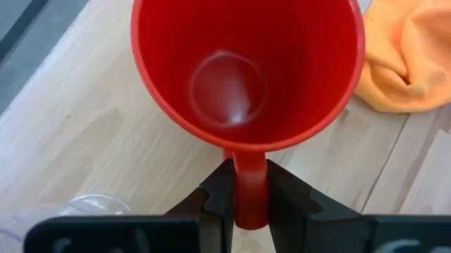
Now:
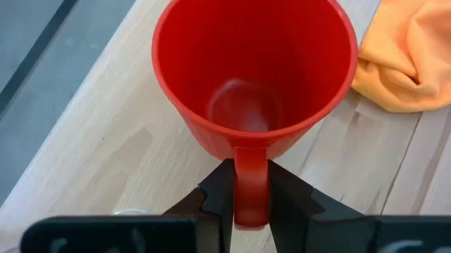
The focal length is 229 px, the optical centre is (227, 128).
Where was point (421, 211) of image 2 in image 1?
[400, 213]
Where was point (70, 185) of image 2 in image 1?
[29, 166]
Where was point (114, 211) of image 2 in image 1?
[76, 197]
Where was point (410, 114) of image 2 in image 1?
[398, 114]
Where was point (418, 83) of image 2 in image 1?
[409, 83]
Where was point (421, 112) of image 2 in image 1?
[409, 113]
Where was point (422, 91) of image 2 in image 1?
[412, 91]
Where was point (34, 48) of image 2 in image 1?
[16, 23]
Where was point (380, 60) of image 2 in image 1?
[372, 56]
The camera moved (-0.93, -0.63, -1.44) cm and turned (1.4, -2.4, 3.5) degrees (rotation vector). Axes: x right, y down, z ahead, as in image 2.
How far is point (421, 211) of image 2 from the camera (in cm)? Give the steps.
Match in image 1: (400, 213)
Lens distortion: small
Corrected for the turn = (400, 213) rotated by (-1.4, 2.4, -3.5) degrees = (423, 211)
Parallax in x = 423 - 421 = 2 px, too small to triangulate
Depth by eye: about 31.3 cm
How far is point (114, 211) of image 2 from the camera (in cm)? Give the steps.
Match in image 1: (76, 197)
Lens distortion: small
Corrected for the turn = (76, 197) rotated by (-1.4, 2.4, -3.5) degrees = (93, 210)
Parallax in x = 93 - 114 = -21 px
Pixels from centre = 93 - 227 = -134 px
Depth = (focal length * move right - pixels from centre * move ahead) / parallax = (229 * (-0.93) - (-134) * (-1.44)) / (-21) = (-212.97 - 192.96) / (-21) = -405.93 / (-21) = 19.3 cm
